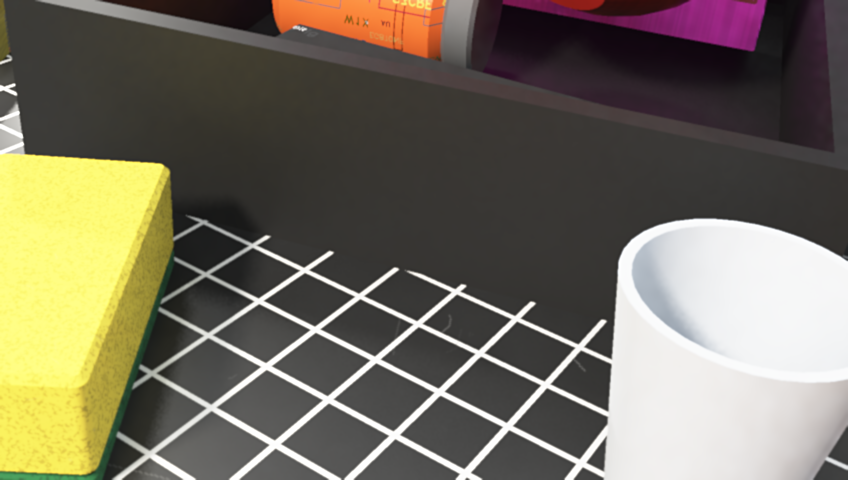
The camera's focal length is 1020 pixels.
[request] So how far is the spot at pixel <805, 219> from the spot at pixel <550, 144> in cm? A rough figure will do. Format: JSON
[reply] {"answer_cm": 8}
[request] Let me know the depth of the spot at pixel <463, 117>. I need it in cm. A rough figure will do. Format: JSON
[reply] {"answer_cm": 34}
[request] Tell me how far into the scene the spot at pixel <805, 219> sits, measured from the camera. I need it in cm. A rough figure will do. Format: JSON
[reply] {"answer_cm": 32}
[request] For this image, determine the depth of the spot at pixel <761, 98>. I need it in cm. A rough figure will do. Format: JSON
[reply] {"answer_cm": 53}
